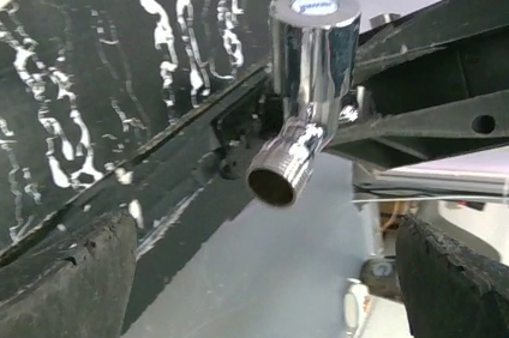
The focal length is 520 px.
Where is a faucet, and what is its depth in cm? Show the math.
Position in the image: (312, 79)
Opposite edges: (274, 77), (350, 85)
Span in the image = sqrt((350 - 274)^2 + (85 - 77)^2) = 76 px
Actual span: about 2.5 cm
Depth = focal length * actual span / span in the image = 520 * 2.5 / 76 = 17.1 cm
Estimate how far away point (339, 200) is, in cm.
84.7
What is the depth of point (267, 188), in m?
0.169
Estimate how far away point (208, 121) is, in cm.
52.7
